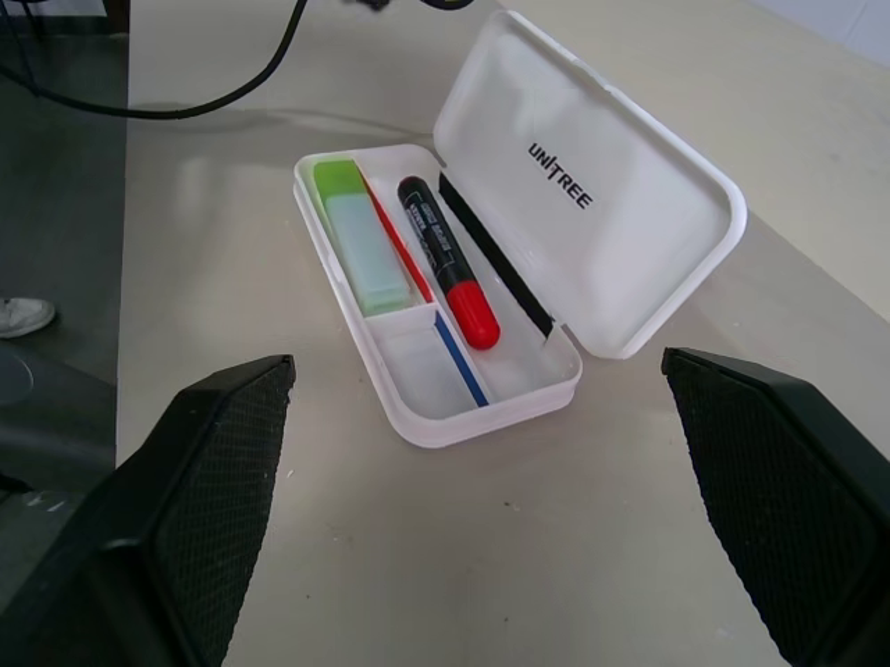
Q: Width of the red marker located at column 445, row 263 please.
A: roughly 1.8 cm
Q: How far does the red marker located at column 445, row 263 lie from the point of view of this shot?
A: roughly 28.3 cm
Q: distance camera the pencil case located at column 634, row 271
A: roughly 24.1 cm
